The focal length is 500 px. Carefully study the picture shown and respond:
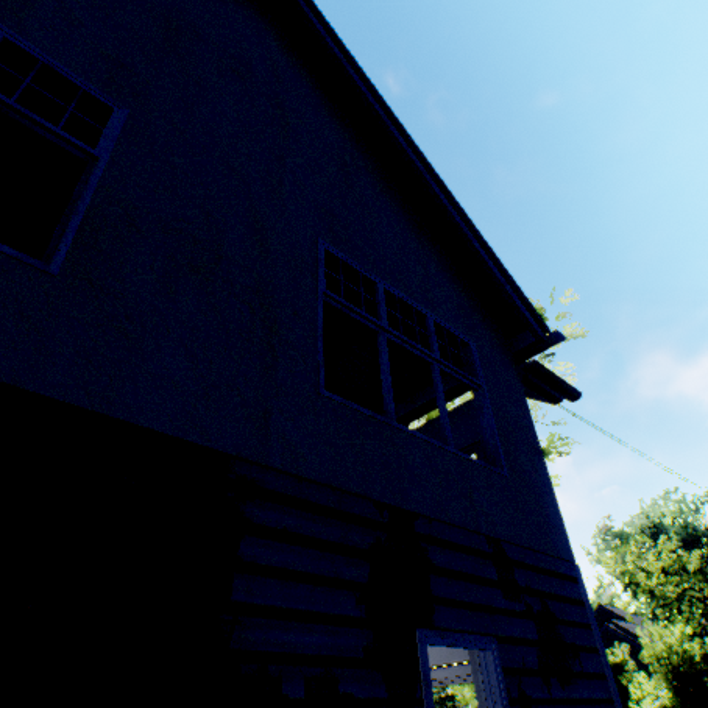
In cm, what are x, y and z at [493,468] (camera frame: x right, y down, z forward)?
(161, 132, 573)

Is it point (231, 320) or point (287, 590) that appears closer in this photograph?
point (287, 590)

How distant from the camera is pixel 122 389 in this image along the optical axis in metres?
3.04

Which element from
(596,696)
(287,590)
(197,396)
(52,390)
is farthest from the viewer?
(596,696)

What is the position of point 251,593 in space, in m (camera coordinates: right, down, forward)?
(-0.61, 1.44, 2.97)

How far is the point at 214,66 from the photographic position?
5.83 metres

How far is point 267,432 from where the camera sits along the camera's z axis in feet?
12.0

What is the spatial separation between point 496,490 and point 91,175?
4.91 metres

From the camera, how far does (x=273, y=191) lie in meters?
5.39

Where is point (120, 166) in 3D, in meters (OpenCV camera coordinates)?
(-1.85, -1.49, 3.97)

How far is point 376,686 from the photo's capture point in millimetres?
3246

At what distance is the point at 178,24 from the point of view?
573 cm

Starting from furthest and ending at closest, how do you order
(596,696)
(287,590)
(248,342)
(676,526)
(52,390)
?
(676,526) > (596,696) > (248,342) > (287,590) > (52,390)

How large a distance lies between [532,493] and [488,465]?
35.9 inches

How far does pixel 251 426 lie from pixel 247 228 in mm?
2066

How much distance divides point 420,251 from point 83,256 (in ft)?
16.5

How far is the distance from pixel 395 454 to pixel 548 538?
8.51 feet

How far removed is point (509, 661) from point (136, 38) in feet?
22.4

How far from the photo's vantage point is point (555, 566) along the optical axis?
18.5ft

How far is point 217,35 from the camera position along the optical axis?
20.6 ft

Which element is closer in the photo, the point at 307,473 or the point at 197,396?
the point at 197,396

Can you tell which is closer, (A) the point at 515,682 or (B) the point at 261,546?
(B) the point at 261,546

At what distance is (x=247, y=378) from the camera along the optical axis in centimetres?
380
